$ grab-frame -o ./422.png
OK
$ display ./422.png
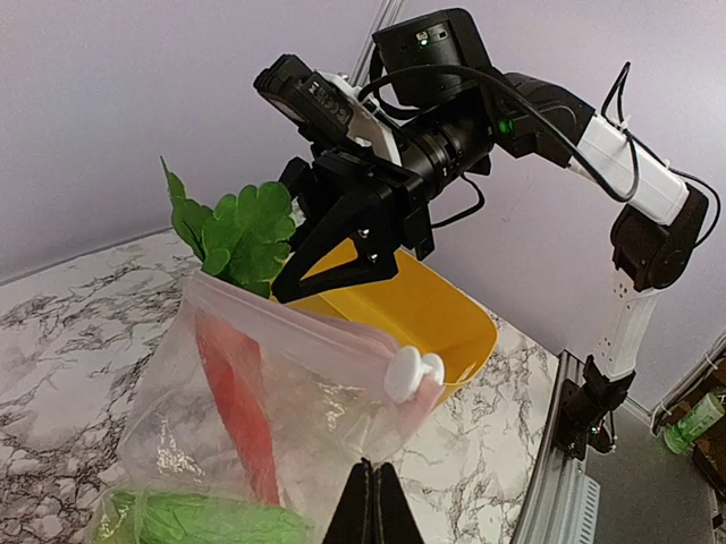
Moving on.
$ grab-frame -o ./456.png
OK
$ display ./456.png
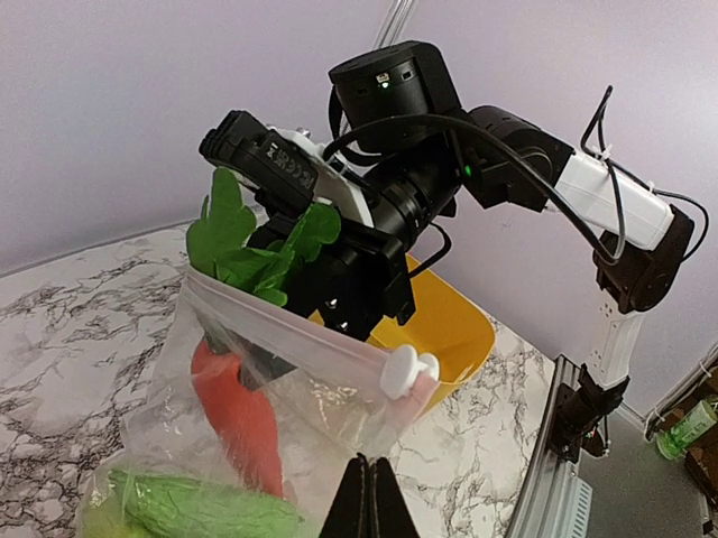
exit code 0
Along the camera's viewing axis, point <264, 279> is seventeen centimetres out.
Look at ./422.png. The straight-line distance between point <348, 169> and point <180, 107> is forty-six centimetres.
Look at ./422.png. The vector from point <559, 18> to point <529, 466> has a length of eighty-one centimetres.
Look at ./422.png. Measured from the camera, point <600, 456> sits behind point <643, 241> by eighteen centimetres.
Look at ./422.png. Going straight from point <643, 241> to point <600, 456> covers forty-one centimetres.
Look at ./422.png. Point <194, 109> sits fifty-four centimetres from the camera.
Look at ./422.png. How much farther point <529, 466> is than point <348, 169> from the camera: twenty-six centimetres.
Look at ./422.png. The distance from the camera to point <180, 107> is fifty-one centimetres.
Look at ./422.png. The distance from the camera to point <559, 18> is fifty-seven centimetres.
